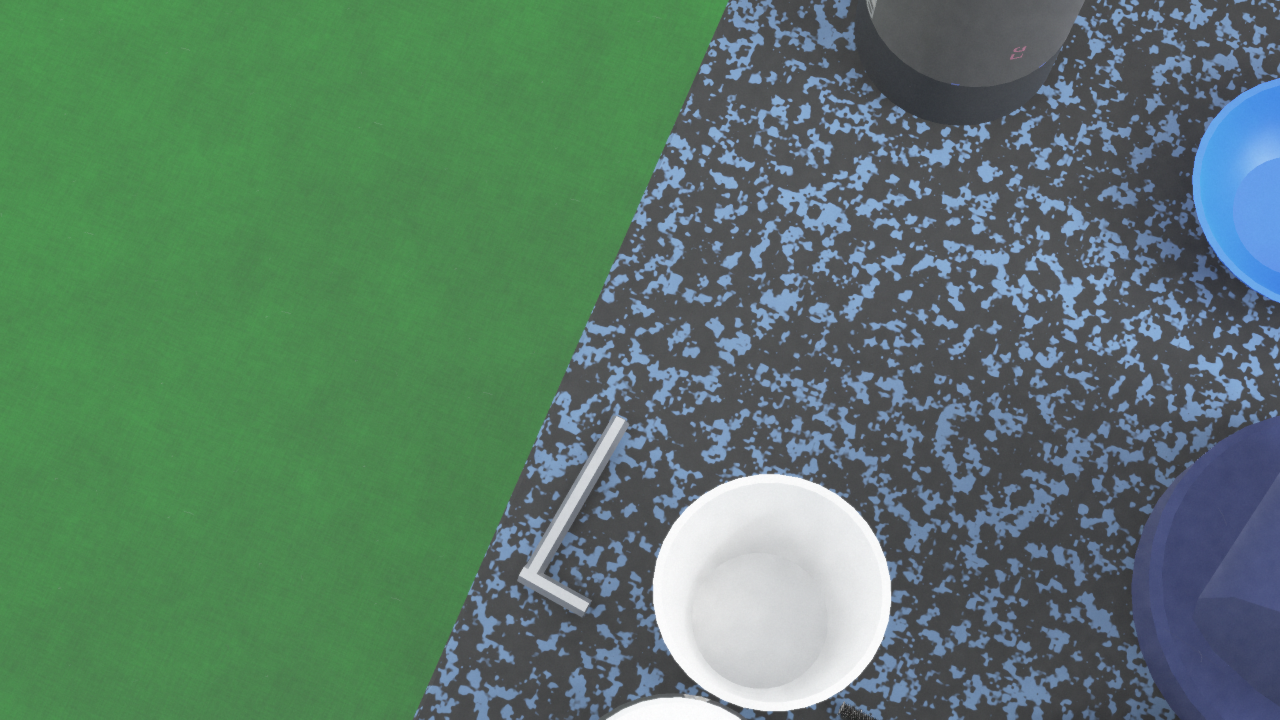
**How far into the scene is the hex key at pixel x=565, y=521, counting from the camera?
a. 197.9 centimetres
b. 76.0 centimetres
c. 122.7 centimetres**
b

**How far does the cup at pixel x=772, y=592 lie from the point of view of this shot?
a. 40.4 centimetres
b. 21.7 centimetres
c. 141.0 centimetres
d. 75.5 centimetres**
d

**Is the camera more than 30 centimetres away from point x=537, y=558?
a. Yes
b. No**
a

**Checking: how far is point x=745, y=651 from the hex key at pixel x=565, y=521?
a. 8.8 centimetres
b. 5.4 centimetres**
a

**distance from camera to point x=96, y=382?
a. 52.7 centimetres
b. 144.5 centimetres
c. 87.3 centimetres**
b

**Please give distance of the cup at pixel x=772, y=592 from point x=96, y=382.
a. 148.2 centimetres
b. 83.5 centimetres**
b

